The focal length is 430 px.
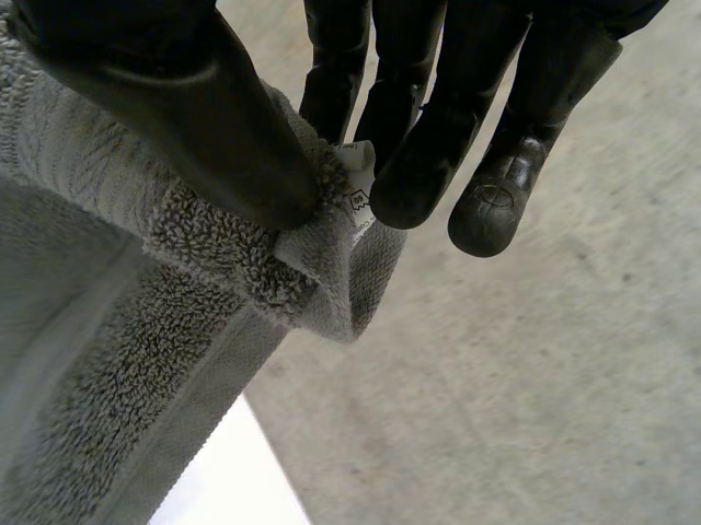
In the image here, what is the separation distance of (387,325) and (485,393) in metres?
0.174

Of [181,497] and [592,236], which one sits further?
[592,236]

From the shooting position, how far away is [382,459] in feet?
2.166

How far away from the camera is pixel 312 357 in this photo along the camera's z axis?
2.315ft

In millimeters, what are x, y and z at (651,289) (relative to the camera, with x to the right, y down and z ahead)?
(414, 41, 581)

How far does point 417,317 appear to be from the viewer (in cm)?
66.4

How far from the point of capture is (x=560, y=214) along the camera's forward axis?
0.621 metres

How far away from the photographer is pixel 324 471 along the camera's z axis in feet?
2.244

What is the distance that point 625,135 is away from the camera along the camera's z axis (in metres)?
0.608

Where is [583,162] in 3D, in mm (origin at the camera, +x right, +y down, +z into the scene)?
(342, -139, 619)

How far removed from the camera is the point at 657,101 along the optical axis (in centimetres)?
60.0

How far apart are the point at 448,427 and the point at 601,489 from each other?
8.35 inches

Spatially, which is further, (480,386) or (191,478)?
(480,386)

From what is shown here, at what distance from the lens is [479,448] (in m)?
0.623

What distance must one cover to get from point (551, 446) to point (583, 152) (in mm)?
421

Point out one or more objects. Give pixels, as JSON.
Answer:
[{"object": "small white label", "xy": [356, 201]}, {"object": "towel", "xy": [220, 252]}]

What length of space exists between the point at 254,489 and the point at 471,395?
0.341m
